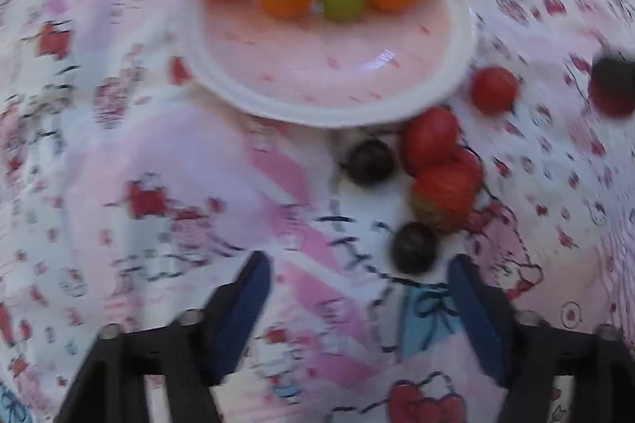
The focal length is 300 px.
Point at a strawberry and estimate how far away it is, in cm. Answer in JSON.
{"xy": [445, 190], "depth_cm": 13.5}
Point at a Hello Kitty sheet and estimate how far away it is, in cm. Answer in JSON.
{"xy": [117, 192], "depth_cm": 12.0}
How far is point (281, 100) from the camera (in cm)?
15.3
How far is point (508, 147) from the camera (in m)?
0.177
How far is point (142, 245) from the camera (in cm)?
12.2
